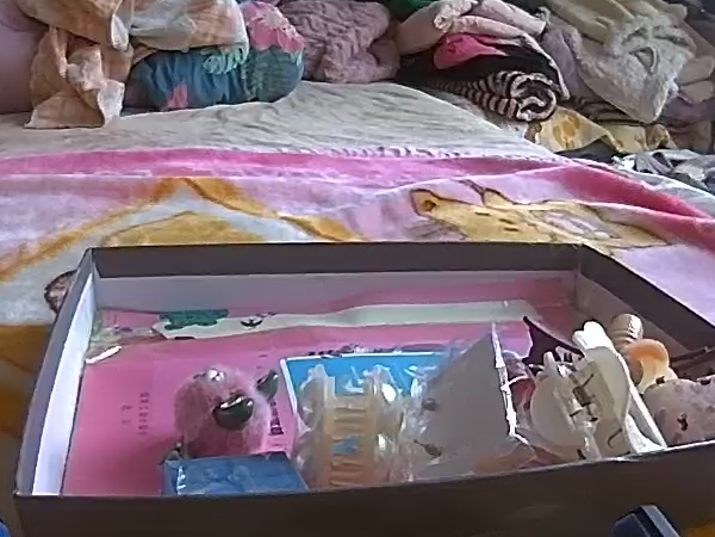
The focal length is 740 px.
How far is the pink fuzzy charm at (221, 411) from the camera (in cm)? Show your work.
Physical span ≈ 3.6 cm
Opposite edges: (174, 415), (270, 408)
Apparent span = √((270 - 174)² + (415 - 408)²) = 96 px
Depth = focal length · physical span / apparent span = 740 · 3.6 / 96 = 27.8 cm
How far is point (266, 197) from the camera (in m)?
0.651
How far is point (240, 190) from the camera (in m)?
0.651
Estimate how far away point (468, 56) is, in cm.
167.0
